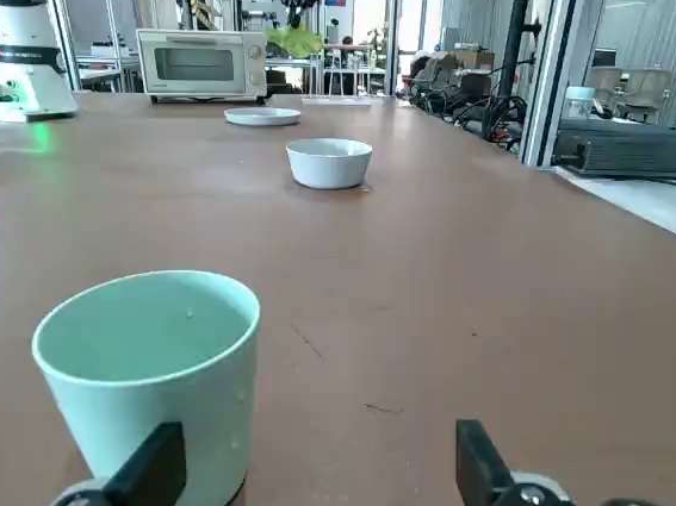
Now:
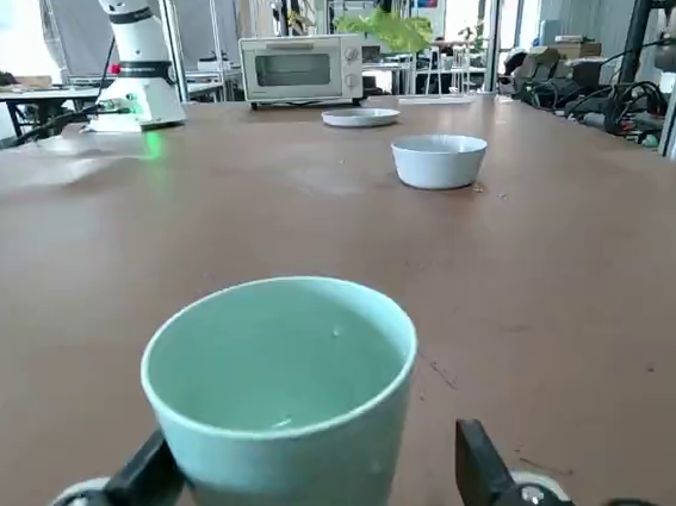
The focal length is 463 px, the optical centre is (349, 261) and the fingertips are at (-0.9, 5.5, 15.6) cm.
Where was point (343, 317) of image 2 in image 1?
[199, 299]
